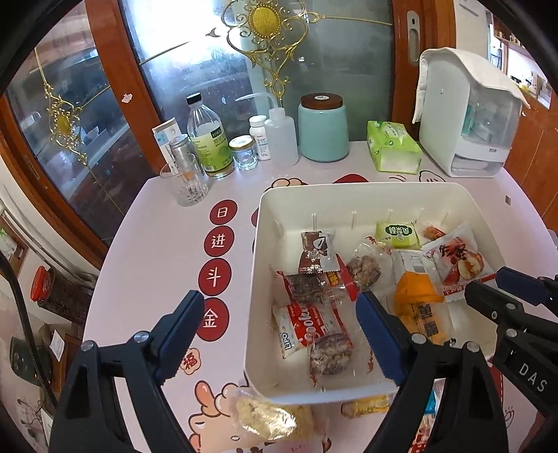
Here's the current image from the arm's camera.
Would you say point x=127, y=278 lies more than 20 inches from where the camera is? No.
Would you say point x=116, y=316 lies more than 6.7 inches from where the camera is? Yes.
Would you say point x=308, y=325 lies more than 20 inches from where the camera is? No.
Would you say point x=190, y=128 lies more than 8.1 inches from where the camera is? Yes.
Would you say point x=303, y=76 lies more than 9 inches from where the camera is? Yes.
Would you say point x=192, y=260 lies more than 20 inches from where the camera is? No.
